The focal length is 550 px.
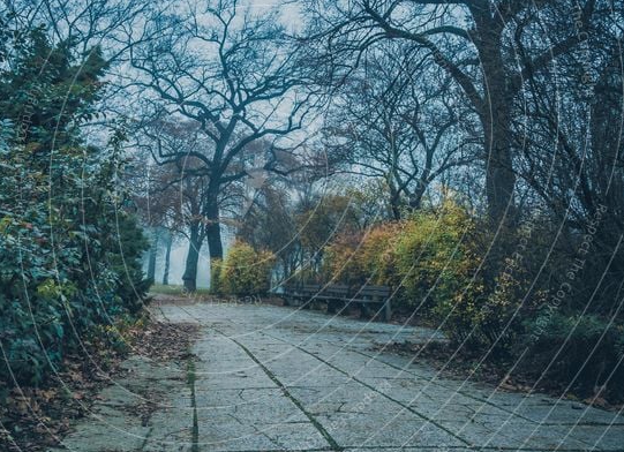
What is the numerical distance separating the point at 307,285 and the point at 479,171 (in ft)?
22.4

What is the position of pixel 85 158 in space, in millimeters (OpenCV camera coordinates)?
(-1798, -537, 4182)

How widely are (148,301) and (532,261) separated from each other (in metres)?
5.93

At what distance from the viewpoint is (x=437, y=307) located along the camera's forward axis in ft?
21.3

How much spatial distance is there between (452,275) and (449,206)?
154 centimetres

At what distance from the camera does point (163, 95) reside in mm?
4429

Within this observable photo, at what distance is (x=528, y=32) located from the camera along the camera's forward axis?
184 inches

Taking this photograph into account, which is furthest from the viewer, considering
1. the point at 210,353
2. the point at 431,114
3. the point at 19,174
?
the point at 431,114

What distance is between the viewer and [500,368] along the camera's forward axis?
538 centimetres

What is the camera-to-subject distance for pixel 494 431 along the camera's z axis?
3.22m

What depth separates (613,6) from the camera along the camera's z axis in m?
3.91

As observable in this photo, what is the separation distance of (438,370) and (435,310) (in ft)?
4.20

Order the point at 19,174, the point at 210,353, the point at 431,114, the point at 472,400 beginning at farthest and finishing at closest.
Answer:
the point at 431,114, the point at 210,353, the point at 472,400, the point at 19,174

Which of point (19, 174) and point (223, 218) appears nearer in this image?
point (19, 174)

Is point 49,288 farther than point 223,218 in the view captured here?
No

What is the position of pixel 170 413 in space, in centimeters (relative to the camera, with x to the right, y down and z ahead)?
(-89, 118, 338)

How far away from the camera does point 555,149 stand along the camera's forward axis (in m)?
4.62

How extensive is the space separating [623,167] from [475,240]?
1887 millimetres

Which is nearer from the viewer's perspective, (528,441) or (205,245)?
(528,441)

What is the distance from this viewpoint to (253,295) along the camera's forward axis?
15.2 meters

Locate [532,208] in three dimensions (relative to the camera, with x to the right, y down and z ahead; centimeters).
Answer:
(194, -16, 509)

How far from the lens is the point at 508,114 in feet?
16.2

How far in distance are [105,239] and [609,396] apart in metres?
4.14
